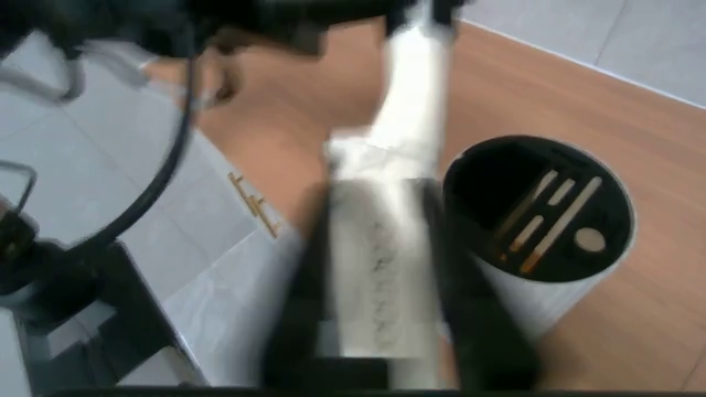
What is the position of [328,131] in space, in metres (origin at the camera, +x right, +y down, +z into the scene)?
(-0.042, -0.124, 0.682)

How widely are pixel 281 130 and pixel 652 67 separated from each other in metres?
0.641

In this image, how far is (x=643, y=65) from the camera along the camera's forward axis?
23.23 inches

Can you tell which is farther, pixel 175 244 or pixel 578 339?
pixel 175 244

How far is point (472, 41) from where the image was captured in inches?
31.23

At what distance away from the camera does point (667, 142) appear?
21.91 inches

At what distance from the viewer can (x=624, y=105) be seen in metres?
0.617

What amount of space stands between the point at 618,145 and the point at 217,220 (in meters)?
1.163

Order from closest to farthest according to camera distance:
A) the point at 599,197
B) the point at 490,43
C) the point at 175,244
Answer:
the point at 599,197
the point at 490,43
the point at 175,244

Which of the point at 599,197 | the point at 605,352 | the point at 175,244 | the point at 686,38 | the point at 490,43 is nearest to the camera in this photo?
the point at 599,197

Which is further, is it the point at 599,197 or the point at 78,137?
the point at 78,137

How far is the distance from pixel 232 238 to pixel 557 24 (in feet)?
3.950

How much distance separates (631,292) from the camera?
434 mm

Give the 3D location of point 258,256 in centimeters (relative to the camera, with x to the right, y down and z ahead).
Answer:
(-37.3, 23.9, 147.2)

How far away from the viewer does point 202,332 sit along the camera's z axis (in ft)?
4.423

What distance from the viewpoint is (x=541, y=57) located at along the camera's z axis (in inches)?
28.27

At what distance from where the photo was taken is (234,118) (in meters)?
0.749

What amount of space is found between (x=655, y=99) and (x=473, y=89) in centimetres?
29.5

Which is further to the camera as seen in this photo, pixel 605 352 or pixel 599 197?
pixel 605 352

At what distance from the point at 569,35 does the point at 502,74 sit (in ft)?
0.411

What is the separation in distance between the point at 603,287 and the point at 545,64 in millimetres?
465

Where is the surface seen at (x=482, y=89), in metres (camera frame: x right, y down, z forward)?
(0.253, -0.206, 0.691)

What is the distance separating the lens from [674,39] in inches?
21.22
